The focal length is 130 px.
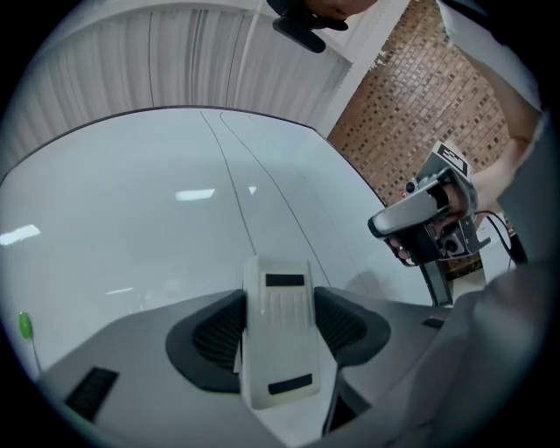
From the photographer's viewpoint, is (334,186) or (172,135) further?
(334,186)

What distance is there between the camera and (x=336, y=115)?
1564 mm

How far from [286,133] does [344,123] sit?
1.841 m

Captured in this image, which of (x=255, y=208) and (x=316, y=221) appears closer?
(x=255, y=208)

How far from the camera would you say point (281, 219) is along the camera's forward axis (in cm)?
19.8

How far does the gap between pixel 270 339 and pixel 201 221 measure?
0.463 ft

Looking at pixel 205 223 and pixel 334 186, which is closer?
pixel 205 223

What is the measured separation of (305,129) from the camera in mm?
498

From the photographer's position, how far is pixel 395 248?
0.141 meters

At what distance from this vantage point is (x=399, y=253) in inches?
5.56

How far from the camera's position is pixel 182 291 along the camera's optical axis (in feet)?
0.333

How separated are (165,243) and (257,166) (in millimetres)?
197

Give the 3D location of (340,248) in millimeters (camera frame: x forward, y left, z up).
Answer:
(215, -105, -49)

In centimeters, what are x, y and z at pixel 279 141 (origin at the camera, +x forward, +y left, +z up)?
(33.7, 0.1, 22.3)

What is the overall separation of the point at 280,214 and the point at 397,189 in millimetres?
1870

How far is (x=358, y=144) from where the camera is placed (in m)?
1.520

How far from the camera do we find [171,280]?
102 mm
